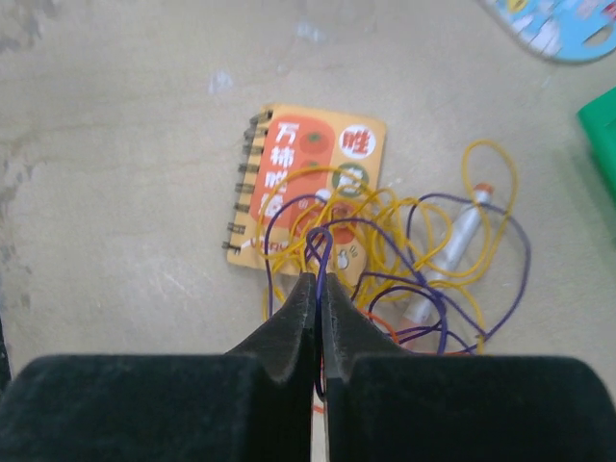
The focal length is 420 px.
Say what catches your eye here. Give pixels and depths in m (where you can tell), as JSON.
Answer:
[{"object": "purple cable", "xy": [319, 241]}, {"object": "white pen", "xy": [450, 250], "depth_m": 0.242}, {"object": "small orange notebook", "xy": [311, 183], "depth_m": 0.251}]

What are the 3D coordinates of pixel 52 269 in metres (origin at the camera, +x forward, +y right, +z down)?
(0.269, -0.162, 0.024)

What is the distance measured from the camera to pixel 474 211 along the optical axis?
24.6cm

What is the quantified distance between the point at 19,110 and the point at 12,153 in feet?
0.108

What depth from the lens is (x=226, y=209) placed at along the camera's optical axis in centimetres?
26.5

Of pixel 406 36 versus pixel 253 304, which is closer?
pixel 253 304

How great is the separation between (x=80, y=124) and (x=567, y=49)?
0.328m

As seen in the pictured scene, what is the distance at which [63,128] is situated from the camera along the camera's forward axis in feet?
0.959

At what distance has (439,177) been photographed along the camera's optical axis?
25.6cm

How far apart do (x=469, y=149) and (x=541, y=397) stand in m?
0.249

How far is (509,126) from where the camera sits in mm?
258

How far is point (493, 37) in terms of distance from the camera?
10.79 inches

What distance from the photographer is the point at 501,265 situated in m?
0.239

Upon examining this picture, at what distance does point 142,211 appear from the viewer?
27.1cm

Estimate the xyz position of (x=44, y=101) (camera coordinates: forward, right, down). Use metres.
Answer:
(0.299, -0.185, -0.091)

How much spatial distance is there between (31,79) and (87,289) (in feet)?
0.533

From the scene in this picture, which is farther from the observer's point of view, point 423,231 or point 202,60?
point 202,60

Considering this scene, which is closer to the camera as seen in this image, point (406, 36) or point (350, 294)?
point (350, 294)
